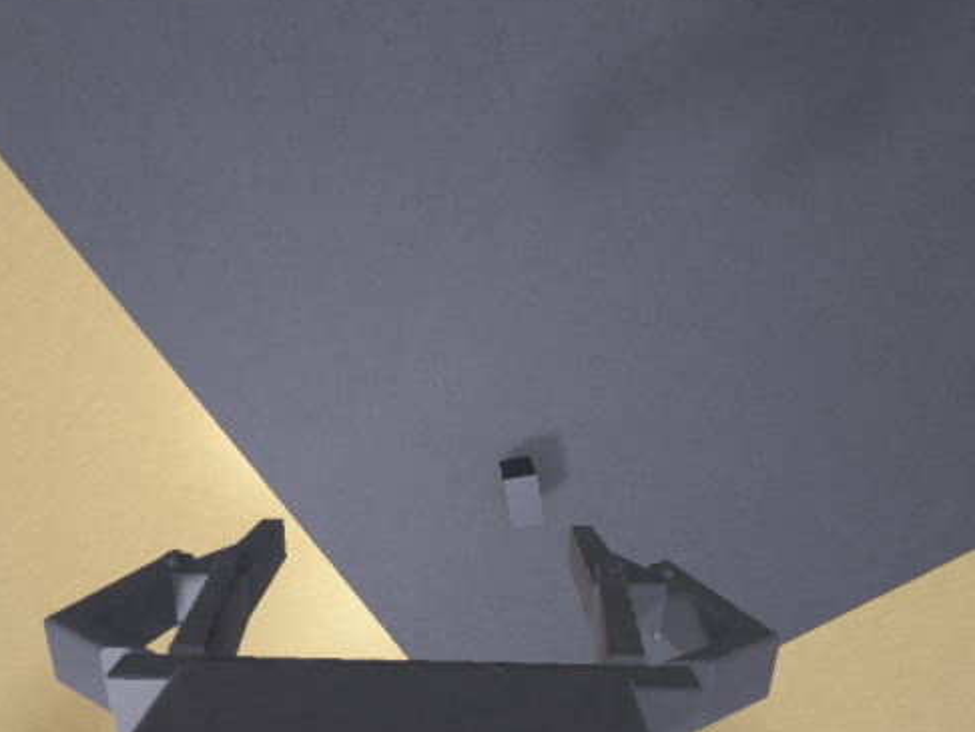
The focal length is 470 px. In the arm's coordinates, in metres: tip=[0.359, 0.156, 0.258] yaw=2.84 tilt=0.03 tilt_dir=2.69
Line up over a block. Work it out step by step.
Block: pixel (522, 492)
Where the gripper would land: (440, 386)
Offset right in the picture: about 0.057 m
Offset up in the picture: about -0.064 m
Picture right, in the arm's axes = (cos(yaw), sin(yaw)) = (cos(2.84), sin(2.84)) = (-0.955, 0.297)
Picture up, in the arm's axes = (-sin(yaw), cos(yaw)) = (-0.297, -0.955)
Move = offset right * picture right + offset up * picture up = 0.057 * (-0.955, 0.297) + (-0.064) * (-0.297, -0.955) = (-0.035, 0.078) m
Target = tip + move = (0.359, 0.156) + (-0.035, 0.078) = (0.324, 0.234) m
Length of the move = sqrt((-0.035)^2 + 0.078^2) = 0.085 m
Lined up to begin with (within 0.02 m)? 0.085 >= 0.02, so no
